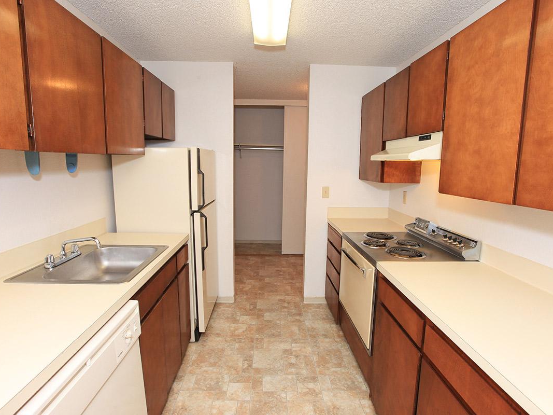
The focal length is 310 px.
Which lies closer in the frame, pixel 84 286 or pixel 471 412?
pixel 471 412

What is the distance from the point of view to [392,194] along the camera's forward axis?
3053 millimetres

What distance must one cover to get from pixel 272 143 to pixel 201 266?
10.7 ft

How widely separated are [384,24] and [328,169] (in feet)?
4.43

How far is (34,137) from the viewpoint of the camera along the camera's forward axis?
1188mm

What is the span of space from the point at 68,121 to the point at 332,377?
222 cm

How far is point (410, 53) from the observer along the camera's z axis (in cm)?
261

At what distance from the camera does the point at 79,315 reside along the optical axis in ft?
3.69

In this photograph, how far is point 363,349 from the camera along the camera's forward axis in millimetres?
2058

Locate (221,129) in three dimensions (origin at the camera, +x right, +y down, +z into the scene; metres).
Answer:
(-0.54, -0.76, 2.99)

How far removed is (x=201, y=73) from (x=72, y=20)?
159 cm

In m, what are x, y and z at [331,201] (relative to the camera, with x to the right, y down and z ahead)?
(0.57, -0.07, 3.13)

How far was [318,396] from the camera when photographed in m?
1.99

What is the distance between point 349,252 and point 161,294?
132 cm

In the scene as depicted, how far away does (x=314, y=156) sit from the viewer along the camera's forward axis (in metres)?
3.08

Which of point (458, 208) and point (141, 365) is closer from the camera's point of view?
point (141, 365)

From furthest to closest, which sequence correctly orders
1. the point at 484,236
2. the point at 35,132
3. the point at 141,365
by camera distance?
the point at 484,236
the point at 141,365
the point at 35,132

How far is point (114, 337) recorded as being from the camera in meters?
1.16

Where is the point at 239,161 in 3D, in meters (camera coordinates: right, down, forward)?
(-0.64, -0.80, 5.35)

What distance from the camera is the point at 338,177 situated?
311 centimetres

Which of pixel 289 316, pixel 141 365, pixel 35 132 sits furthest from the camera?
pixel 289 316

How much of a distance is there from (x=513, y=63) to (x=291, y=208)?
12.6 feet

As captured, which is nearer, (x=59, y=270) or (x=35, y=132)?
(x=35, y=132)
